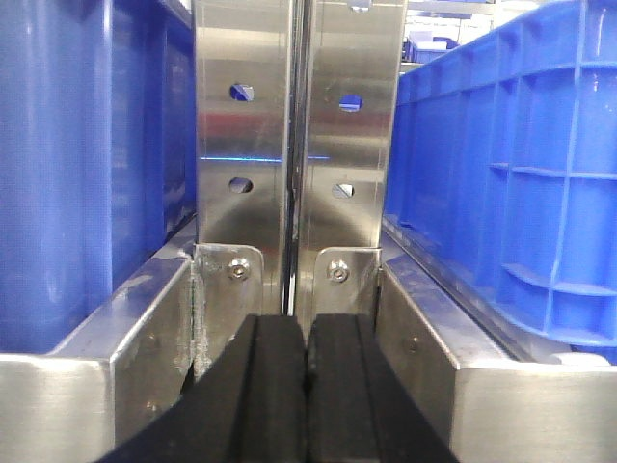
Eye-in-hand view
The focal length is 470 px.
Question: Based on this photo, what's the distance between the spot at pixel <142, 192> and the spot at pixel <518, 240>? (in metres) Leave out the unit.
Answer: 0.219

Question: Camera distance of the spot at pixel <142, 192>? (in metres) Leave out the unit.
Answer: 0.294

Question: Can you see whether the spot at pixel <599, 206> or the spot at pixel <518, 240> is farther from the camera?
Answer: spot at pixel <518, 240>

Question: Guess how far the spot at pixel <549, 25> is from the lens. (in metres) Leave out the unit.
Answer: 0.231

